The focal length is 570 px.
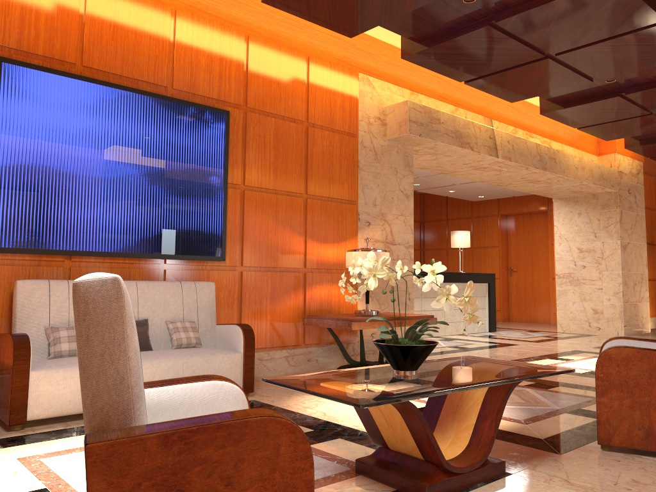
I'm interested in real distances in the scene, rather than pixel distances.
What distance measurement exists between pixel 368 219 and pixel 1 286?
3952 millimetres

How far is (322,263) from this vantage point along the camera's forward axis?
20.4 feet

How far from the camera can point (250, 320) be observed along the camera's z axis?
556 centimetres

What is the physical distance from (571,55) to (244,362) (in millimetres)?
4429

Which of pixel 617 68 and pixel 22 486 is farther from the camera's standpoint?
pixel 617 68

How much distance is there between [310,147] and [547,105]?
11.9 ft

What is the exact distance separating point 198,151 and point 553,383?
4031 millimetres

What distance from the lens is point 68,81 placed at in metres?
4.52

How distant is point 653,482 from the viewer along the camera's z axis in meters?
2.75

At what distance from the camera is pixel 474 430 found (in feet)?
9.45

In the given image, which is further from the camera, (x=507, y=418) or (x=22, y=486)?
(x=507, y=418)

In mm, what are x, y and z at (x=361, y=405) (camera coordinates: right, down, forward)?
(126, 681, 2124)

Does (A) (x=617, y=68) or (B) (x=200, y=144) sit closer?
(B) (x=200, y=144)

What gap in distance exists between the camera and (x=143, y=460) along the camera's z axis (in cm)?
134

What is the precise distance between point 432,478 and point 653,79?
20.0 ft

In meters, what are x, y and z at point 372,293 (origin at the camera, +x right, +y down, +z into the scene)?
(0.53, 0.83, 6.77)

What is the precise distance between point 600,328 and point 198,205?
891cm

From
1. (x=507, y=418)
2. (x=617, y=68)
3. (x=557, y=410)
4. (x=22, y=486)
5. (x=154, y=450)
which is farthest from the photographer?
(x=617, y=68)

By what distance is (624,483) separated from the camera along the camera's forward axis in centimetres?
273

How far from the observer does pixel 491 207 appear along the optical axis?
47.6 ft

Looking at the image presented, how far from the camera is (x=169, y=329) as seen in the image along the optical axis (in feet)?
15.1

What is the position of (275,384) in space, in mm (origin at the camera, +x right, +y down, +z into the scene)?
(-237, 730, 2576)

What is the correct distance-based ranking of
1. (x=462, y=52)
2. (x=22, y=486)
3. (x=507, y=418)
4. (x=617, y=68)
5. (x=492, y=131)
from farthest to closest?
1. (x=492, y=131)
2. (x=617, y=68)
3. (x=462, y=52)
4. (x=507, y=418)
5. (x=22, y=486)
